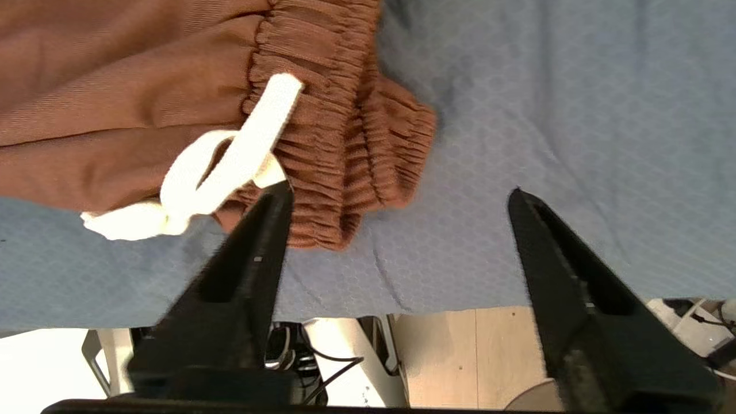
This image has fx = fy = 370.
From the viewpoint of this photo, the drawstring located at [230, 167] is 11.9 cm away.
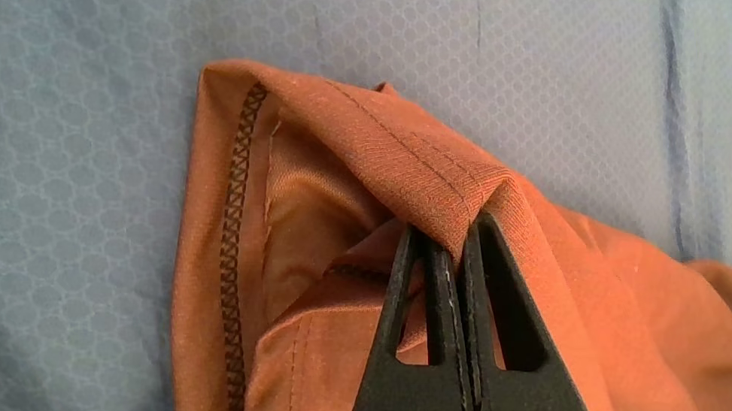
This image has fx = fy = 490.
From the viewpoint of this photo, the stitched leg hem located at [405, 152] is 12.3 cm away.
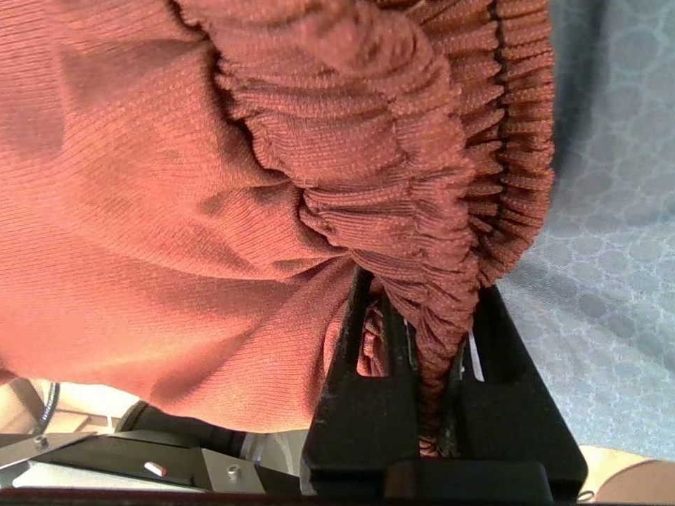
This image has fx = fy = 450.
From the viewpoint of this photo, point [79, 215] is 12.4 cm away.
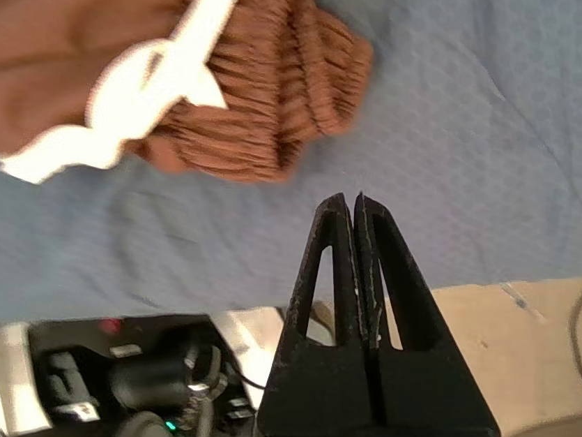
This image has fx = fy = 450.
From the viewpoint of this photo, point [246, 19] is 14.9 cm away.
